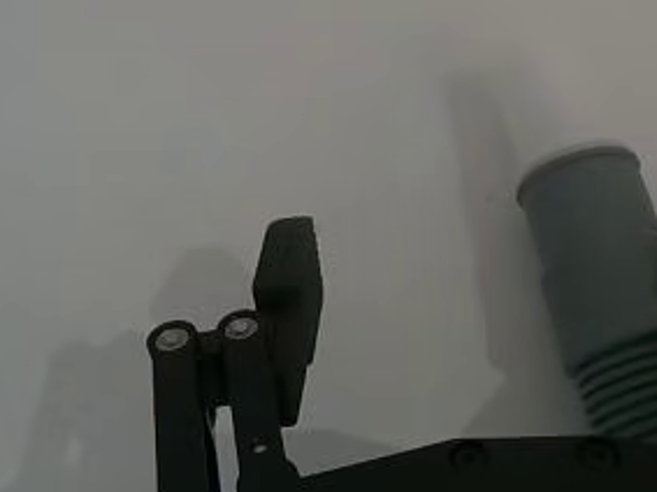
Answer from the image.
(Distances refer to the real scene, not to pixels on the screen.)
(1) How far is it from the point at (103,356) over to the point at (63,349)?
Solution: about 0.8 centimeters
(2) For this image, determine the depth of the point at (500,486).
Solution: about 10.9 centimeters
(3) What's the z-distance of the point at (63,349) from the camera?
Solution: about 20.5 centimeters
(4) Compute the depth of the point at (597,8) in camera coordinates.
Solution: about 21.0 centimeters
